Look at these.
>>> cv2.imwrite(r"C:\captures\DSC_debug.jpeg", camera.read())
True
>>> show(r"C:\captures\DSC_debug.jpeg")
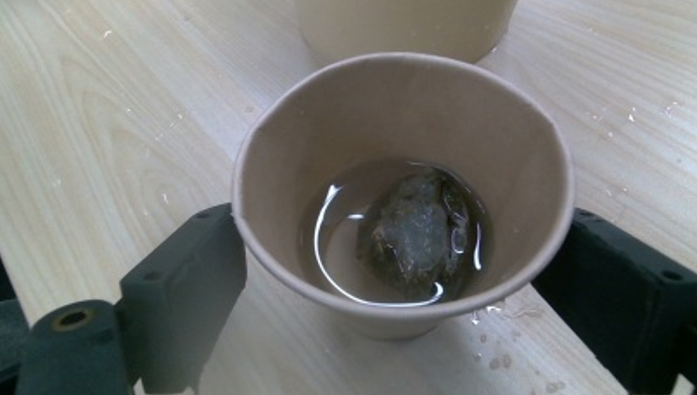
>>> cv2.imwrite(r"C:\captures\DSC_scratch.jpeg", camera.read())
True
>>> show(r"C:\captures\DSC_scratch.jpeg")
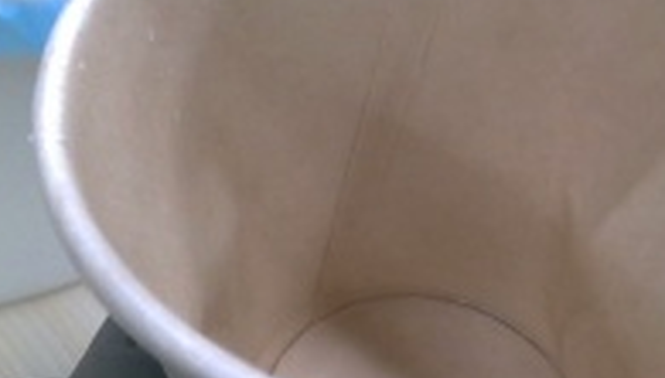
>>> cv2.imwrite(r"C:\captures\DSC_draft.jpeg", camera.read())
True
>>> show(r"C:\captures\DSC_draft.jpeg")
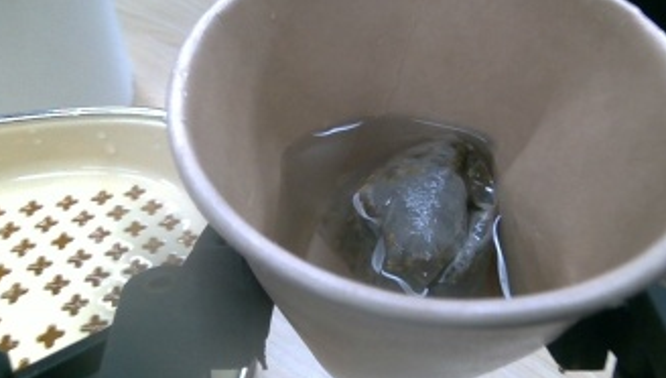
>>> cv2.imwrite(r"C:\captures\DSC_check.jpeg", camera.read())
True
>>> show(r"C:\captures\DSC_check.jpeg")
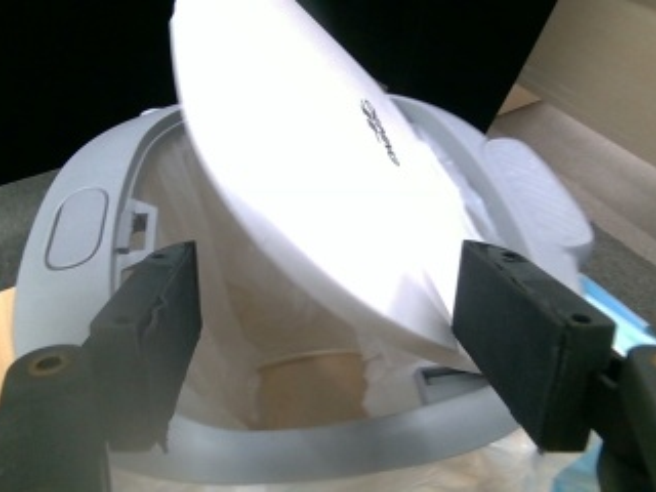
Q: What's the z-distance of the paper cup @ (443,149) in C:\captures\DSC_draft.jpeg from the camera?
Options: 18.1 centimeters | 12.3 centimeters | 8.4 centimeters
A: 12.3 centimeters
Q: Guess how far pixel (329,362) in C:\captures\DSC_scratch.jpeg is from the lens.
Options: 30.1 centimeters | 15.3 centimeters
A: 15.3 centimeters
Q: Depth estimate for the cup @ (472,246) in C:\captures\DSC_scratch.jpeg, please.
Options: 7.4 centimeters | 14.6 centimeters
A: 14.6 centimeters
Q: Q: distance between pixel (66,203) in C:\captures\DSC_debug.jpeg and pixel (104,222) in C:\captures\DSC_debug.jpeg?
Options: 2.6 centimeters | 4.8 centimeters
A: 2.6 centimeters
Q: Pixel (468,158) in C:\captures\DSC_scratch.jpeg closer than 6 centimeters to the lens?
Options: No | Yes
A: No
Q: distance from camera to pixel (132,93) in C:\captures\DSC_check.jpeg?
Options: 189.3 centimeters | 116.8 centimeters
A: 116.8 centimeters
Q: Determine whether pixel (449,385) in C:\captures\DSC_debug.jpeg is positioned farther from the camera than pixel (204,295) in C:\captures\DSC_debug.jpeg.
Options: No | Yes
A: Yes
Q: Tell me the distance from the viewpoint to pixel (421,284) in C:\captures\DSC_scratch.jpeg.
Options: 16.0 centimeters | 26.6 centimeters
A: 16.0 centimeters
